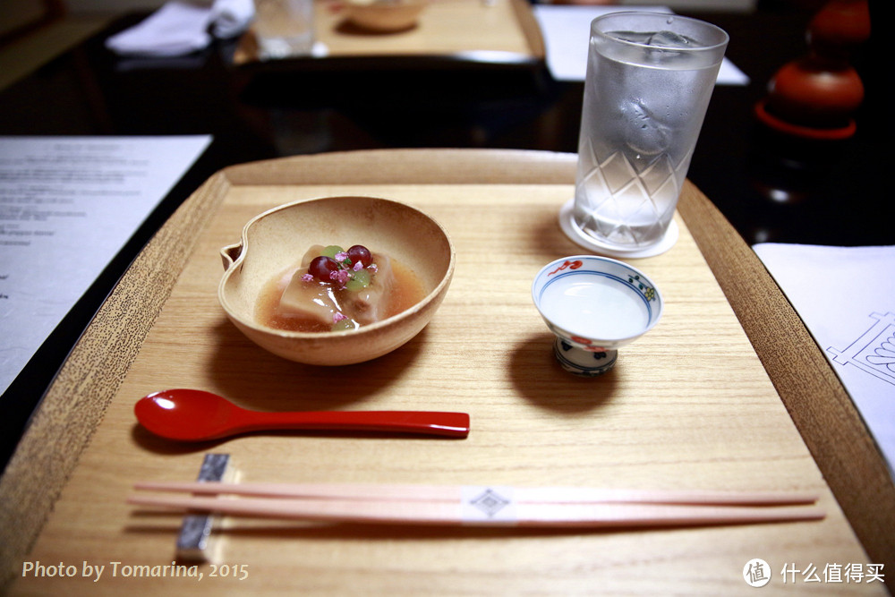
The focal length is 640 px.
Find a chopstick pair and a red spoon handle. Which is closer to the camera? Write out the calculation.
Chopstick pair: at (482, 504), depth ≈ 21.1 cm
Red spoon handle: at (363, 422), depth ≈ 23.6 cm
Comparison: 21.1 < 23.6
Closer to the camera: chopstick pair
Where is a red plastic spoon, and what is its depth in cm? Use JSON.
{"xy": [238, 419], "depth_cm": 23.7}
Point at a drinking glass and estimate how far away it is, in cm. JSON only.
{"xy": [641, 126], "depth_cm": 29.7}
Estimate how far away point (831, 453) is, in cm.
23.0
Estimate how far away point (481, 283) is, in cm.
31.1
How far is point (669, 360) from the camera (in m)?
0.269
